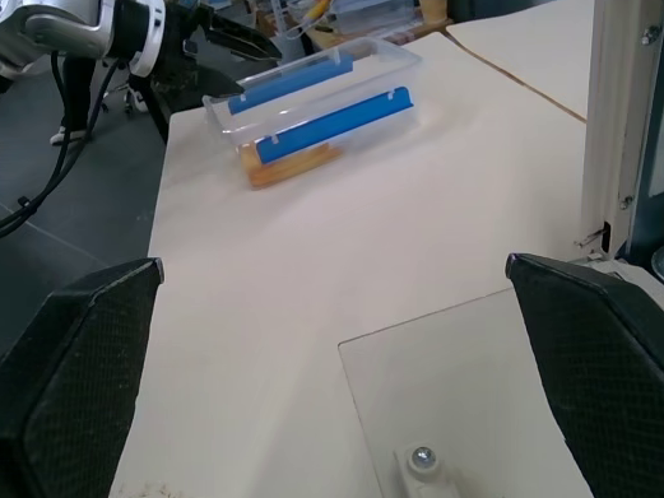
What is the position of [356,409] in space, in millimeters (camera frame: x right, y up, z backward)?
(12, -81, -259)

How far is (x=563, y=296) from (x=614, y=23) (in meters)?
0.168

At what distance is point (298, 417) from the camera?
26.4cm

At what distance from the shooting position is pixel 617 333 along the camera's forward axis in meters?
0.069

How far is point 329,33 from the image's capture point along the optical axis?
4.040 feet

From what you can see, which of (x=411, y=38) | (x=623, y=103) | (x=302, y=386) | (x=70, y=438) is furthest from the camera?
(x=411, y=38)

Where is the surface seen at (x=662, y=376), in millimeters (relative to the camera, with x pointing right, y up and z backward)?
(40, -15, -62)

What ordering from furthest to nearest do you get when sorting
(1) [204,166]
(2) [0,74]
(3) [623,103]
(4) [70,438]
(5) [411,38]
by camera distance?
1. (5) [411,38]
2. (1) [204,166]
3. (2) [0,74]
4. (3) [623,103]
5. (4) [70,438]

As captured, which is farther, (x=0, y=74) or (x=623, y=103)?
(x=0, y=74)

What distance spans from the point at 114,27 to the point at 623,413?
432mm

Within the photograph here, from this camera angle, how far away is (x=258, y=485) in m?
0.239

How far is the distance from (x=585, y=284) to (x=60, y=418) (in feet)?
0.244

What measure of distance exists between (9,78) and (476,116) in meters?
0.412

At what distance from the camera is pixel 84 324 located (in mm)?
68

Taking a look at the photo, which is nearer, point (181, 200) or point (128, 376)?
point (128, 376)

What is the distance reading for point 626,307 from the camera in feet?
0.232

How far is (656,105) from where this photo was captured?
0.213 m

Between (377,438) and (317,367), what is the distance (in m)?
0.059

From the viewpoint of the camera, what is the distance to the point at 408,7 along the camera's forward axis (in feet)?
3.614

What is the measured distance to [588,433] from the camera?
0.077 metres

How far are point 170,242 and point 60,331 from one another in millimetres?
377

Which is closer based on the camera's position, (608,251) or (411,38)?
(608,251)

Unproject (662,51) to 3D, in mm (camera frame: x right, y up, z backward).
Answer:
(129, 78, -198)
